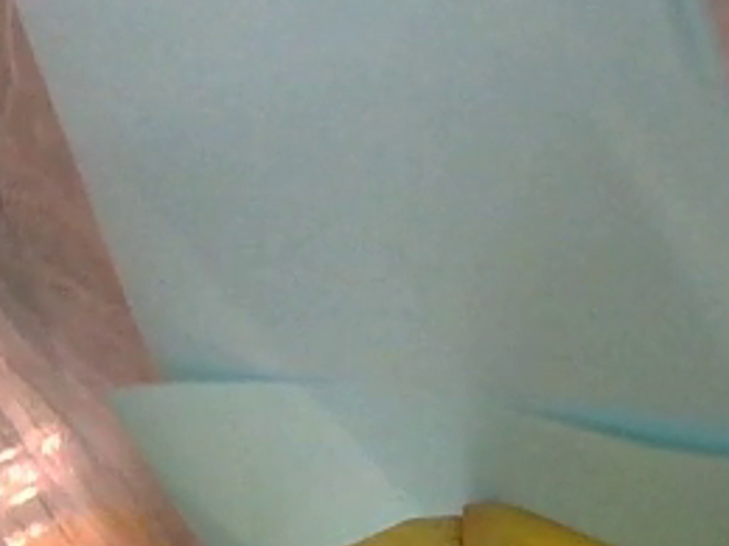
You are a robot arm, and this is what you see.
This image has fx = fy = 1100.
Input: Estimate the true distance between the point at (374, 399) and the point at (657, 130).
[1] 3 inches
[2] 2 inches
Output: 2
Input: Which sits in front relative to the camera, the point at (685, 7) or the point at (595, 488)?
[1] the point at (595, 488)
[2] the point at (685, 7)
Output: 2
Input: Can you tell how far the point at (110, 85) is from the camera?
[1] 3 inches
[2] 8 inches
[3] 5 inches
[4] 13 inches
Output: 3
